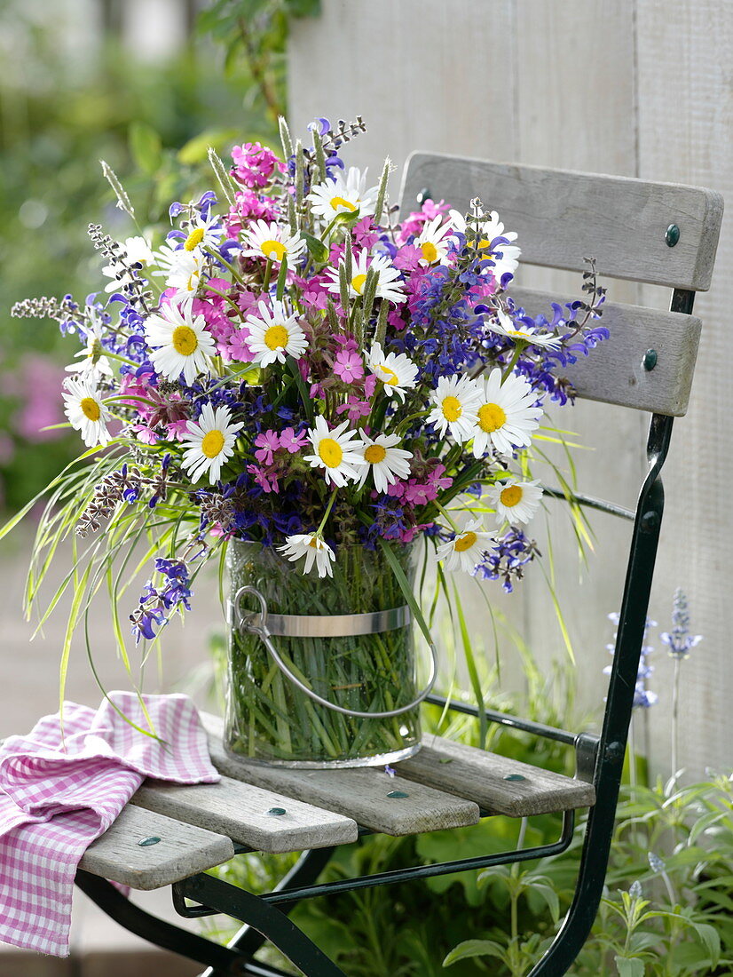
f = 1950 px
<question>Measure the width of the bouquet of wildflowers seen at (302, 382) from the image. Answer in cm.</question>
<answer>43.7 cm.</answer>
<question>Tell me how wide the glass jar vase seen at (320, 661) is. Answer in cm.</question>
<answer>16.1 cm.</answer>
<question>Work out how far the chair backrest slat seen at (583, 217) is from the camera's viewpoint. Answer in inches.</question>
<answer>64.5 in.</answer>
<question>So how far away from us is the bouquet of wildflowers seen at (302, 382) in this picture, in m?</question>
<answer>1.445 m.</answer>
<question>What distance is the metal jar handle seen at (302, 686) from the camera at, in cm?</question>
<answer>148.0 cm.</answer>
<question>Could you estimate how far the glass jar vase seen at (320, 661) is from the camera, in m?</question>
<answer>1.506 m.</answer>
